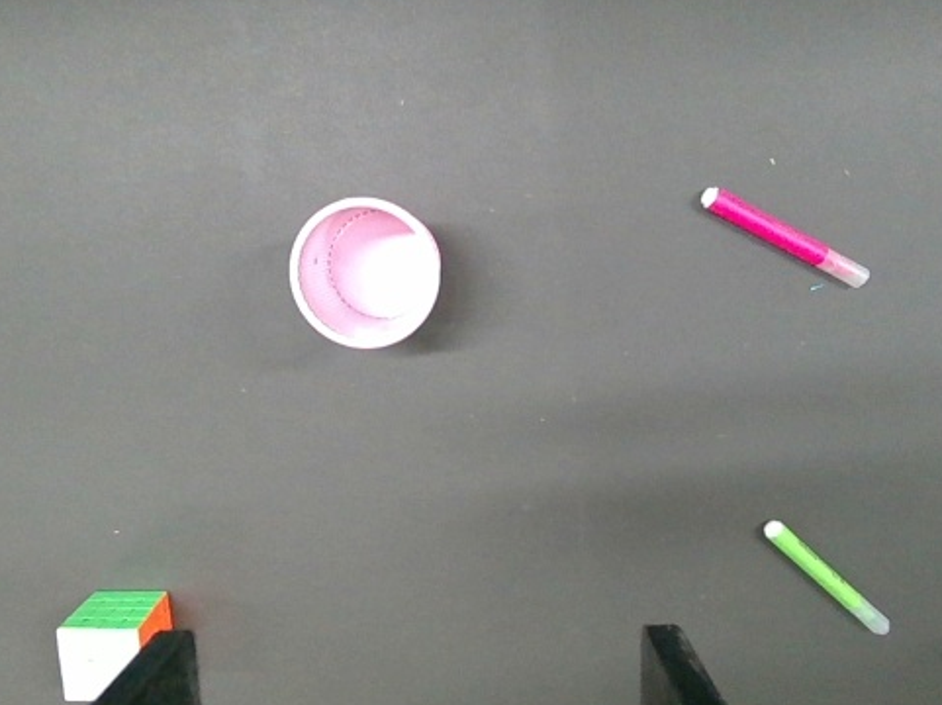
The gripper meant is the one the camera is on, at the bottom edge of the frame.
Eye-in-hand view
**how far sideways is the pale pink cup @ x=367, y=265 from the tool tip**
left 2.6 in

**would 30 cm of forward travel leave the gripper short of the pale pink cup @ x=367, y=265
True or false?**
true

